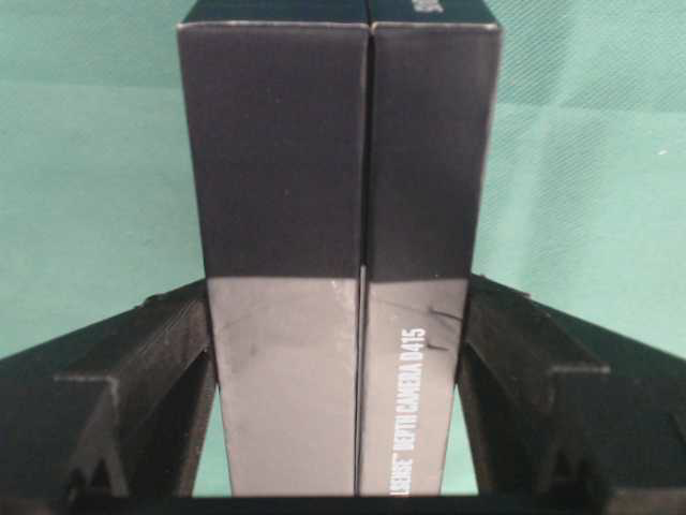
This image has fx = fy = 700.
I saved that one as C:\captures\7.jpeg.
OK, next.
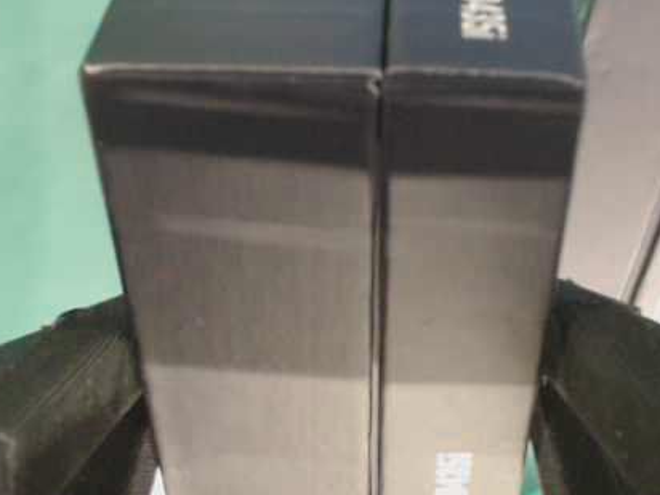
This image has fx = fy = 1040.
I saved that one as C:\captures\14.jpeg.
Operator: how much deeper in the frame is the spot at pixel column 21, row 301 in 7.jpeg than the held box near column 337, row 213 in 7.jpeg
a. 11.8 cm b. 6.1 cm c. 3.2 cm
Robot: a. 11.8 cm
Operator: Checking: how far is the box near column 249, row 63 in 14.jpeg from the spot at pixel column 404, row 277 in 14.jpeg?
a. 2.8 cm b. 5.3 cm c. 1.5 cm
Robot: a. 2.8 cm
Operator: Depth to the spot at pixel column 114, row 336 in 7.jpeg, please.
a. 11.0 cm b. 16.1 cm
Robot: a. 11.0 cm
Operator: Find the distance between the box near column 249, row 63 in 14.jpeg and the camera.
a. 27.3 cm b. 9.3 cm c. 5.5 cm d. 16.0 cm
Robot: b. 9.3 cm
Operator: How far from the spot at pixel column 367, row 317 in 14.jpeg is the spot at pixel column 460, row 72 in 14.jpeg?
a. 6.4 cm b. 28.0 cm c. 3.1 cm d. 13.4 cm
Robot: c. 3.1 cm
